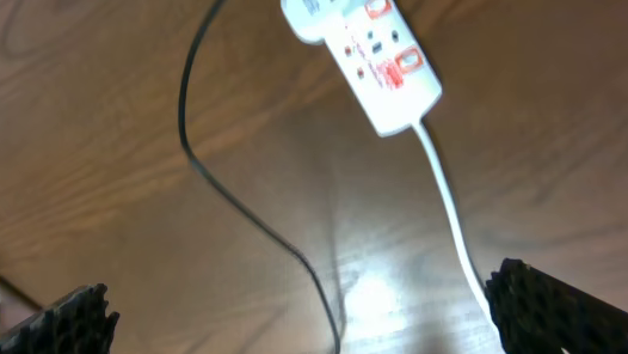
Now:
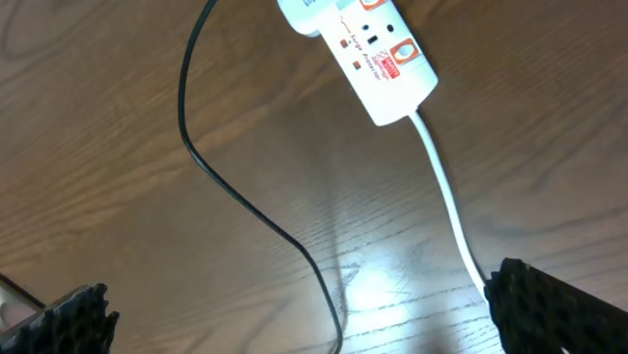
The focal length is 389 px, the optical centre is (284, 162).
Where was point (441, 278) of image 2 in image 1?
[440, 286]
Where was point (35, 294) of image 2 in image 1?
[32, 295]
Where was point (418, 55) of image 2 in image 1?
[422, 64]
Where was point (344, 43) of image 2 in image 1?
[348, 51]
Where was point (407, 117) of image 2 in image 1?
[410, 126]
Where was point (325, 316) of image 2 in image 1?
[323, 324]
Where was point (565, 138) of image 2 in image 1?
[569, 151]
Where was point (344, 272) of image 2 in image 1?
[343, 280]
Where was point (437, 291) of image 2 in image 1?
[436, 299]
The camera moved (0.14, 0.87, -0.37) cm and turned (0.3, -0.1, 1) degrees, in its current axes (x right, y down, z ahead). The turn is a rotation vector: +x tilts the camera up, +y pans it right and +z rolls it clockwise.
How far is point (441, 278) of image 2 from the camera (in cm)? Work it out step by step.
Same point in image 1: (440, 286)
Lens distortion: small
With the camera's turn undone = (440, 286) rotated by (-0.3, 0.1, -1) degrees = (443, 286)
Shift in y = 286 - 278 = 8 px, too small to triangulate
Depth by eye ≈ 38.2 cm
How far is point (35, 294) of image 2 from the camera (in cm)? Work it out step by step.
Same point in image 1: (32, 295)
Lens distortion: small
With the camera's turn undone = (32, 295) rotated by (-0.3, 0.1, -1) degrees = (35, 302)
Shift in y = 302 - 294 = 8 px, too small to triangulate
Depth by eye ≈ 54.4 cm
